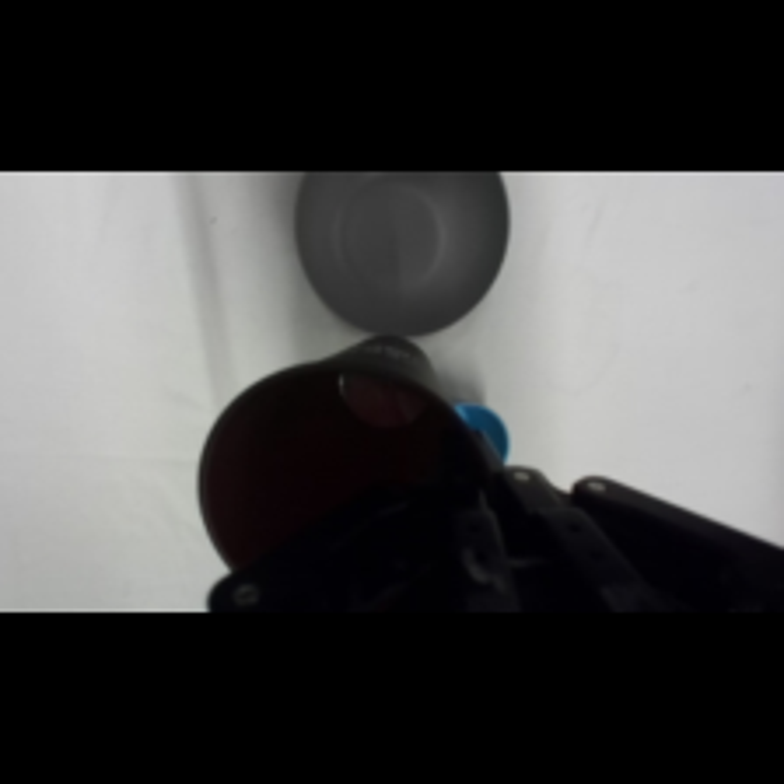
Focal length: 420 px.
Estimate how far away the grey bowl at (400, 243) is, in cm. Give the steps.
True span ≈ 17.4 cm
Opposite edges: (299, 253), (502, 253)
Span in pixels = 502 - 299 = 203 px
Depth = focal length · true span / span in pixels = 420 · 17.4 / 203 = 36.0 cm
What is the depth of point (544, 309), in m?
0.431
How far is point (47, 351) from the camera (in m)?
0.386
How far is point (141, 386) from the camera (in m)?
0.402
